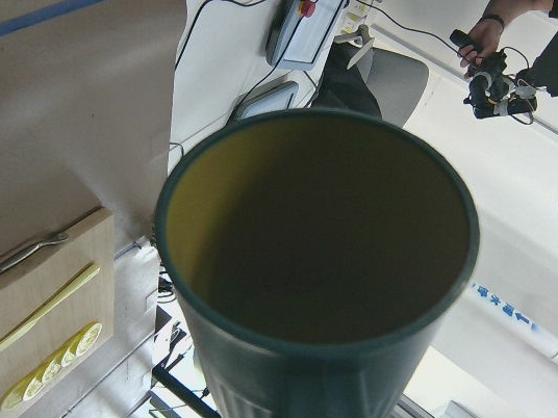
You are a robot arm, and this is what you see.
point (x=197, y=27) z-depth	28.1 in
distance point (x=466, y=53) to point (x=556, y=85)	11.2 in
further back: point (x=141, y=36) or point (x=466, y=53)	point (x=466, y=53)
